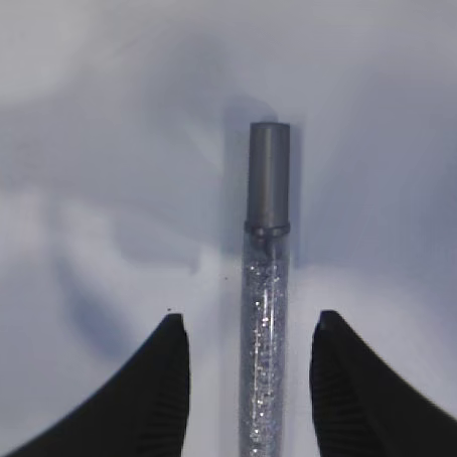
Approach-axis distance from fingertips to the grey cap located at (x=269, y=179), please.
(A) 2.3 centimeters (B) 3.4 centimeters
B
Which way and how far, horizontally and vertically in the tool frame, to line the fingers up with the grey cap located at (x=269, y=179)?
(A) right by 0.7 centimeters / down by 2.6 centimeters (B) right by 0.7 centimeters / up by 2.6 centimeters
B
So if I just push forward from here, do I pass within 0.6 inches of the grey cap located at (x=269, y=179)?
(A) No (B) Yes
A
